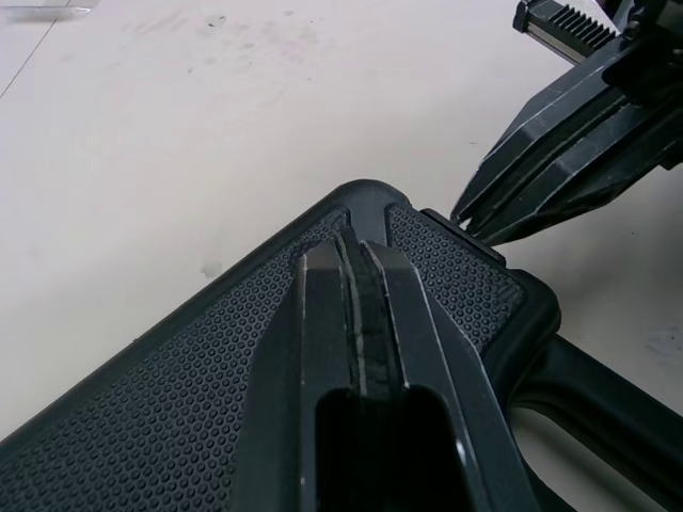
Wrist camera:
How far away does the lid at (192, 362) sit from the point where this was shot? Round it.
10 cm
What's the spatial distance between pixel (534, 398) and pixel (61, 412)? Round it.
11 cm
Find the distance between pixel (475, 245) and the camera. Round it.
11 cm
